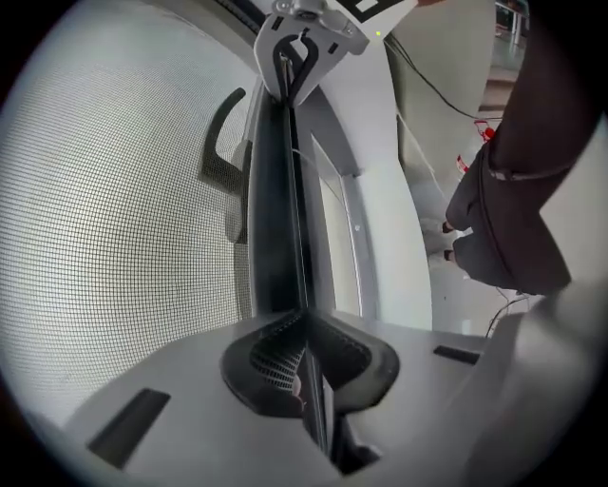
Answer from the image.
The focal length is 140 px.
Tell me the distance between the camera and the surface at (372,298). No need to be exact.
approximately 0.67 meters
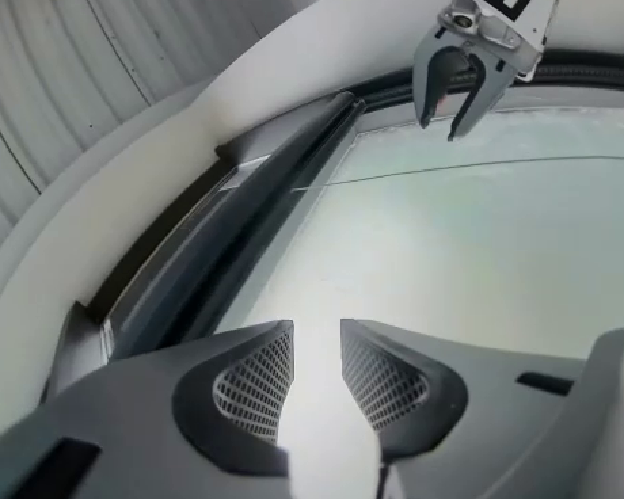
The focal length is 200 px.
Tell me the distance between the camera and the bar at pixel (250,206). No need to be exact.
approximately 0.22 meters
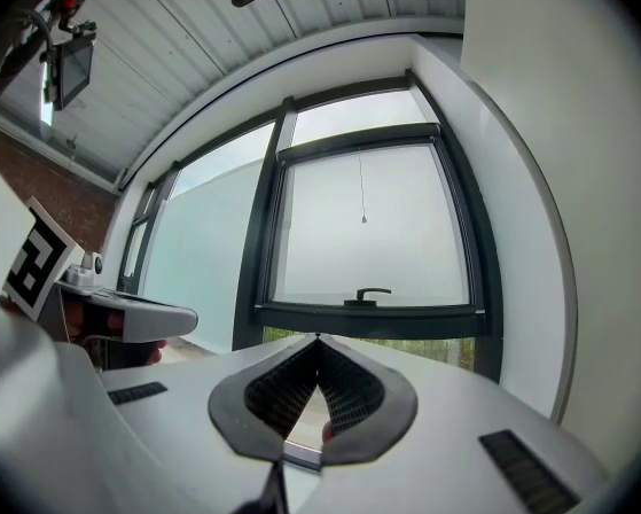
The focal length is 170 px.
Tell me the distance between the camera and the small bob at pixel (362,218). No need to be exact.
approximately 0.71 meters
